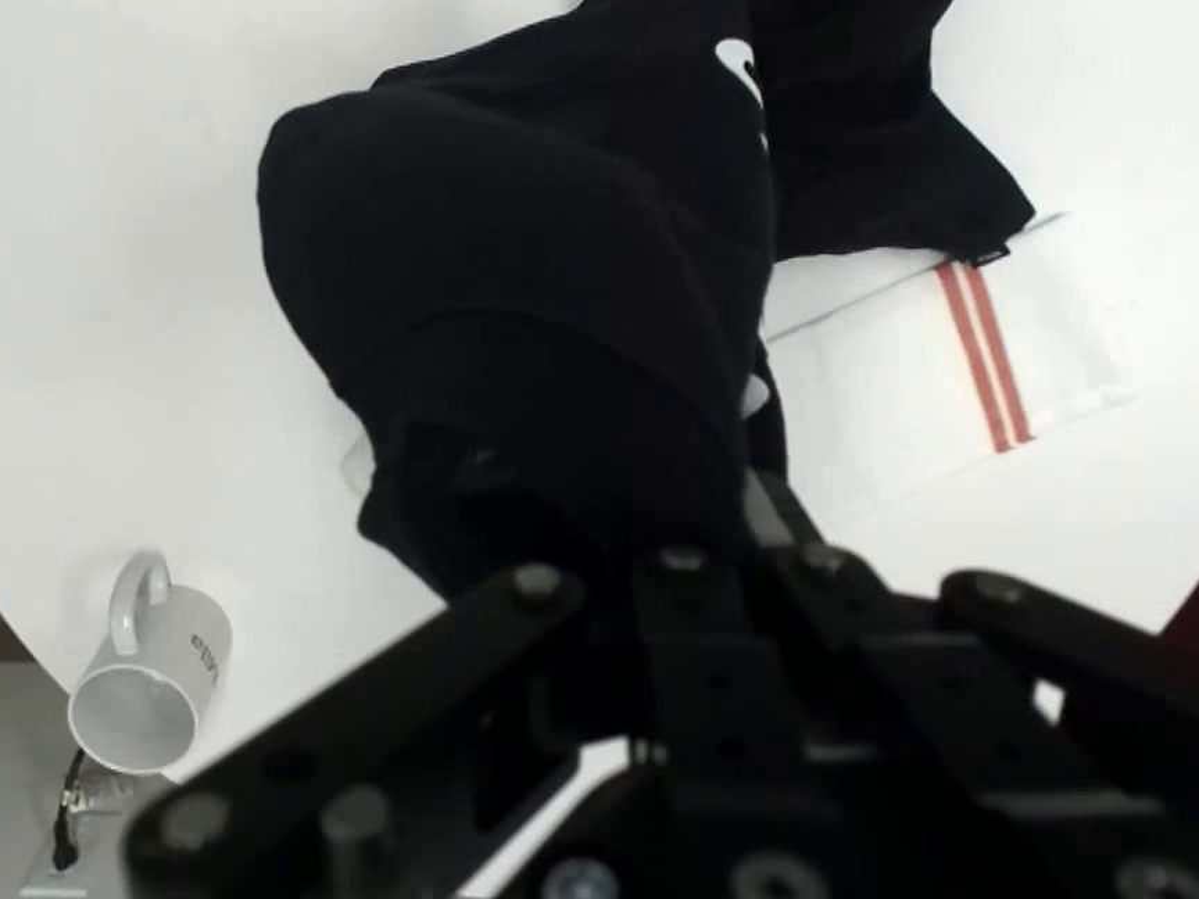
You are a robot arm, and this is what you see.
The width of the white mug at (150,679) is 78 millimetres.
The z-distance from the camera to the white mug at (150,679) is 690 millimetres.
